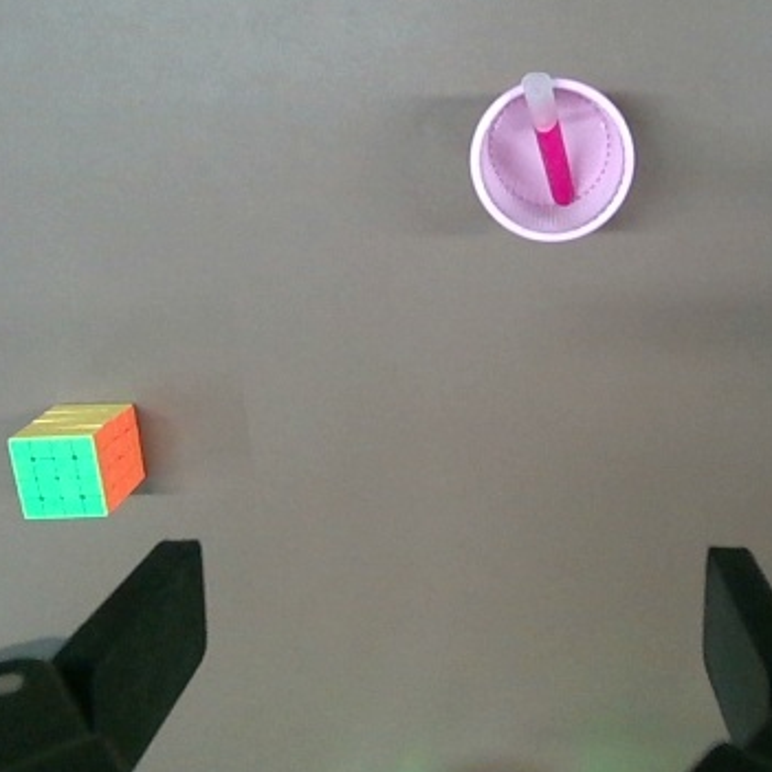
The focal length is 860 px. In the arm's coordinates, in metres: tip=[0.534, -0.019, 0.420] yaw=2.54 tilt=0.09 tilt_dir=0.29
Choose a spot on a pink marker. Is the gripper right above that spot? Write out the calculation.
Pink marker: at (537, 84)
Spot straight below the gripper: (528, 268)
Gap right in the picture ≈ 0.011 m
Gap up in the picture ≈ 0.115 m
Picture right, in the arm's axes = (cos(yaw), sin(yaw)) = (cos(2.54), sin(2.54)) = (-0.824, 0.566)
Picture up, in the arm's axes = (-sin(yaw), cos(yaw)) = (-0.566, -0.824)
Move = gap right · picture right + gap up · picture up = 0.011 · (-0.824, 0.566) + 0.115 · (-0.566, -0.824) = (-0.074, -0.089) m
New position = tip + move = (0.534, -0.019) + (-0.074, -0.089) = (0.460, -0.108) m
Length of the move = √((-0.074)² + (-0.089)²) = 0.116 m
Lined up (within 0.02 m)? 0.116 ≥ 0.02, so no
